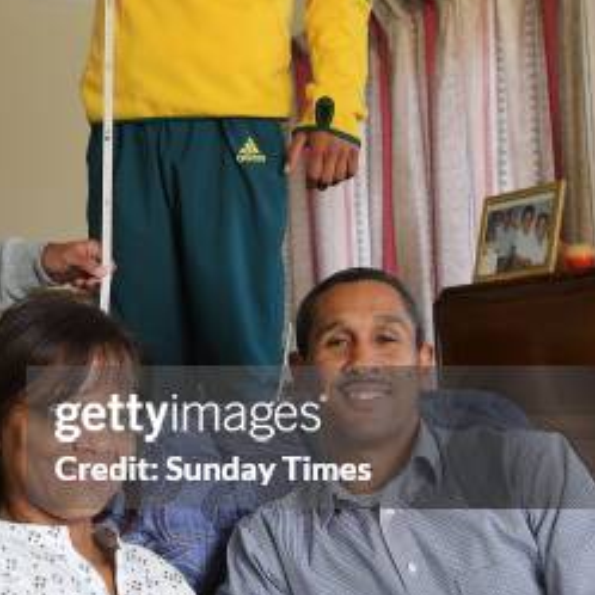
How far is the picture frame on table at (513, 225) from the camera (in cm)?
439.5
